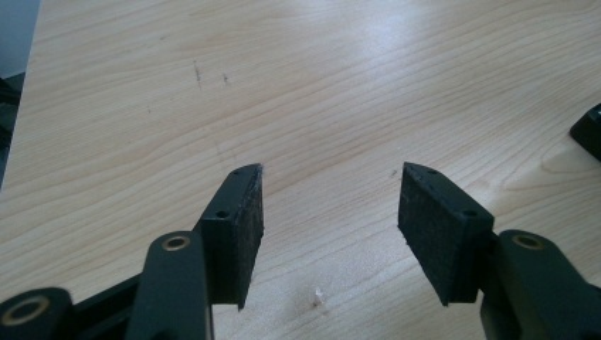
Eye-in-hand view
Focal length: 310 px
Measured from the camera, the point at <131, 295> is 6.5 centimeters away.
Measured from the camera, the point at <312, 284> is 15.0 centimeters away.
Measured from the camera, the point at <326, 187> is 17.9 centimeters away.
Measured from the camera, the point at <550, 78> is 20.5 centimeters away.
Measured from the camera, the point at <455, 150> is 18.3 centimeters away.
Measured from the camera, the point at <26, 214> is 19.5 centimeters away.
